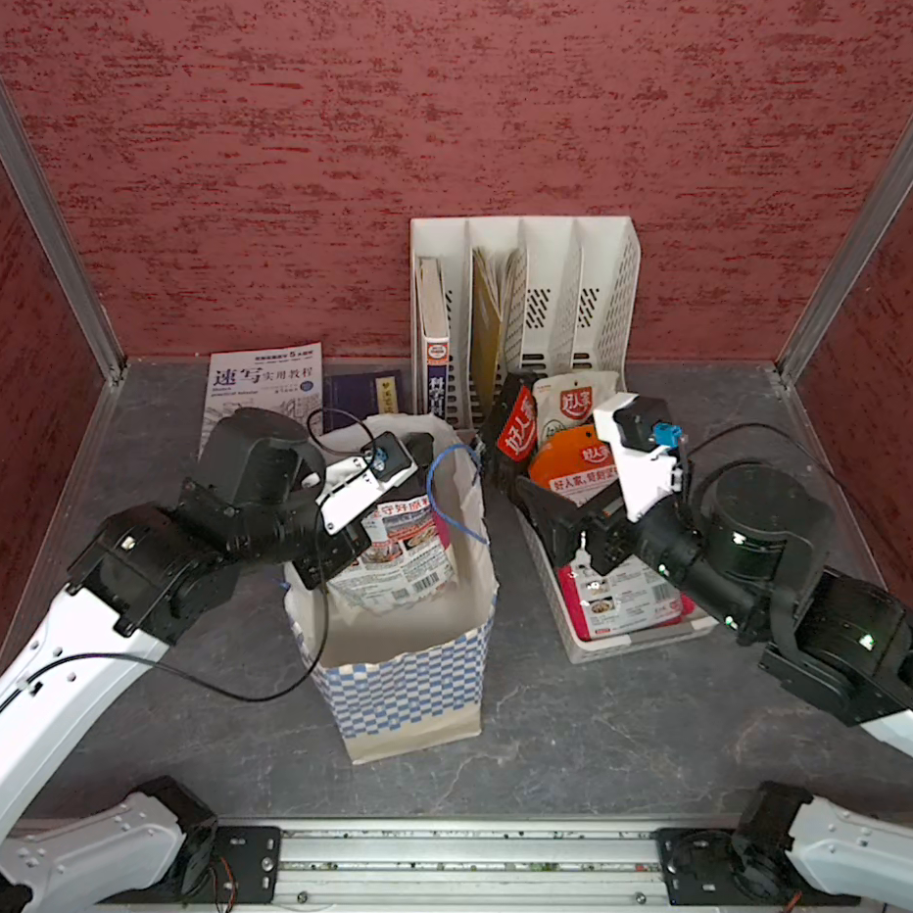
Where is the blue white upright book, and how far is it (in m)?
(435, 325), 0.934 m
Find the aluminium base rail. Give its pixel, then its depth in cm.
(332, 872), 76.5 cm
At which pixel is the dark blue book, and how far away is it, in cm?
(344, 397), 117.1 cm
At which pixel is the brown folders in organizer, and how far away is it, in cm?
(497, 304), 98.6 cm
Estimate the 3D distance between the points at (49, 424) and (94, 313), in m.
0.204
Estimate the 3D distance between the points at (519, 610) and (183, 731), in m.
0.445
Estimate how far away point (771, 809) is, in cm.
67.8
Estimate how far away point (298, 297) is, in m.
1.170
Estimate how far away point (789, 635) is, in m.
0.451
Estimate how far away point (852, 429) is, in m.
1.111
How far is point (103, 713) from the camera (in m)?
0.449
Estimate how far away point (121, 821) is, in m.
0.597
